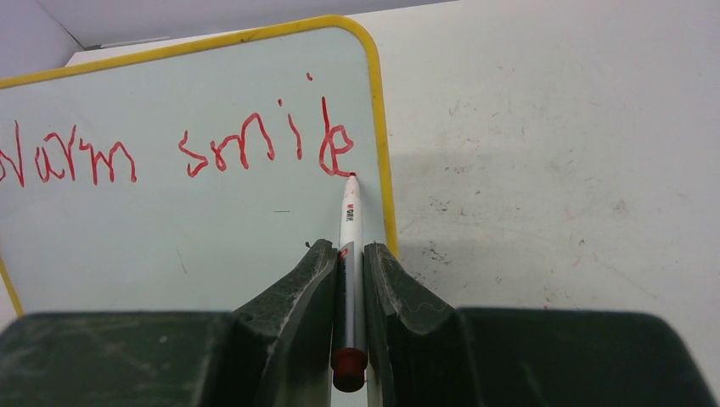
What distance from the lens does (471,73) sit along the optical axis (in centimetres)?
48.4

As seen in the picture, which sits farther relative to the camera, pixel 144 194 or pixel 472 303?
pixel 472 303

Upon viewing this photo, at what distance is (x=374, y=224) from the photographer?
0.21 metres

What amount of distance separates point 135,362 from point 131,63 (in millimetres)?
256

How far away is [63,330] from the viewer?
0.03 meters

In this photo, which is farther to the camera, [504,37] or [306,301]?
[504,37]

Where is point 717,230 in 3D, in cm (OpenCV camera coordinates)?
(31.6, 2.4, 32.0)

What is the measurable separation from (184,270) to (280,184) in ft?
0.34

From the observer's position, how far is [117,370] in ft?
0.09

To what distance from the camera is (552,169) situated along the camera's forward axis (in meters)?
0.38

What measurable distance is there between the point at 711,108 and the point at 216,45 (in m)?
0.48

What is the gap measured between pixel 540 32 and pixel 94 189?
0.55 meters

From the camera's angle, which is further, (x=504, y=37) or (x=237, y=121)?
(x=504, y=37)

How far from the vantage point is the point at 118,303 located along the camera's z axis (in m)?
0.29

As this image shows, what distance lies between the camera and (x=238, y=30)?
699 mm

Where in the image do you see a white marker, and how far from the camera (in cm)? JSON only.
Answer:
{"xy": [350, 220], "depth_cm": 15.9}

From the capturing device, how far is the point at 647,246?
1.063 feet

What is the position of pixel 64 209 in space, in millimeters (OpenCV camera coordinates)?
(-224, 4, 278)
